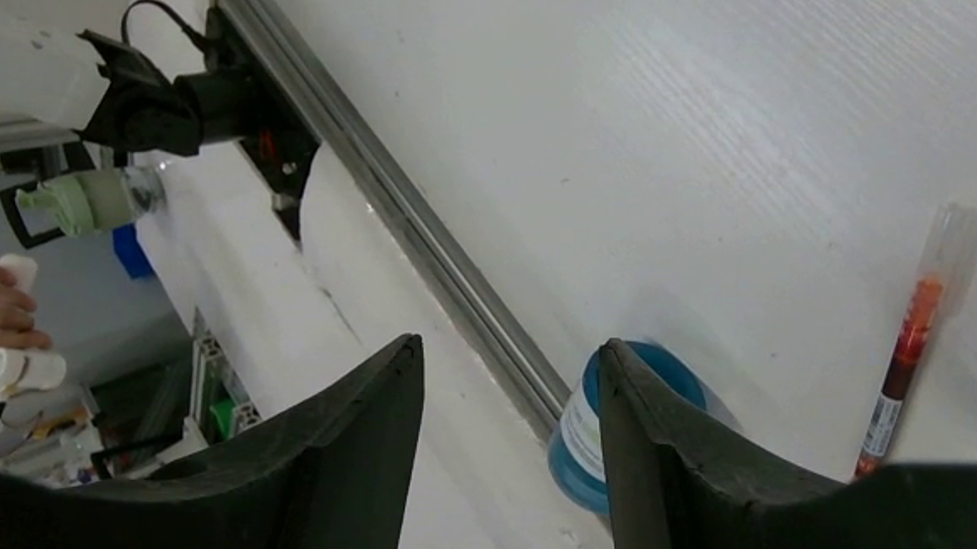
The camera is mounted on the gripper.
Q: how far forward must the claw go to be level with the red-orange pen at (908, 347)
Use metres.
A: 0.062 metres
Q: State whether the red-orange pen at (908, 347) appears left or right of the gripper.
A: right
